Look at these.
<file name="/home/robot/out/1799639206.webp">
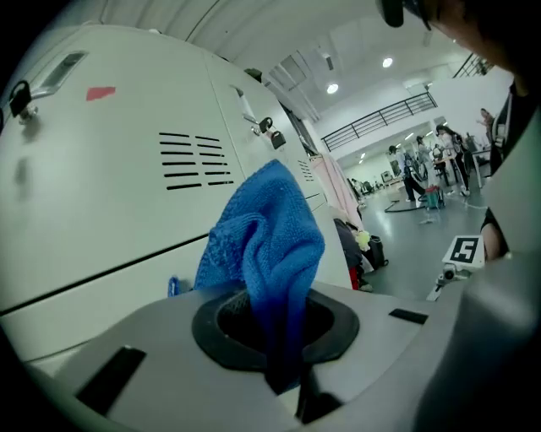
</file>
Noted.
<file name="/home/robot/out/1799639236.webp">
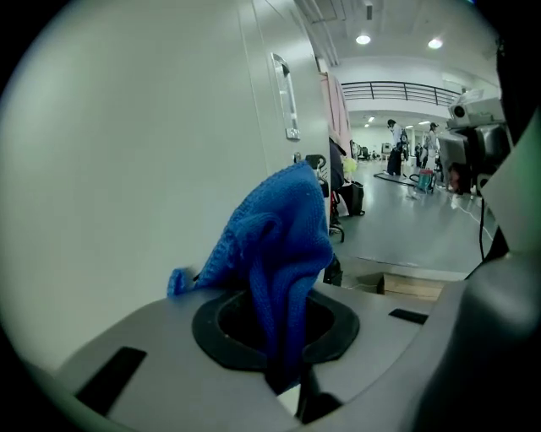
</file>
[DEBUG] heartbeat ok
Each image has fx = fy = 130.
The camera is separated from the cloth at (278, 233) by 7.5 centimeters.
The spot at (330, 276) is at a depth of 85.1 centimeters.
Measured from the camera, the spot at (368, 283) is 86.9 centimeters away.
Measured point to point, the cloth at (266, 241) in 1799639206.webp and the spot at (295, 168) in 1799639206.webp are 24.0 centimeters apart.
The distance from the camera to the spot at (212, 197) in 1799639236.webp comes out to 6.7 centimeters.
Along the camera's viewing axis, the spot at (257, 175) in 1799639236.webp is 9.5 centimeters out.
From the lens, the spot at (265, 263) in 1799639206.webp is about 7.3 centimeters away.
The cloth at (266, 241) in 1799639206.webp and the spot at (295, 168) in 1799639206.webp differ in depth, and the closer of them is the cloth at (266, 241) in 1799639206.webp.
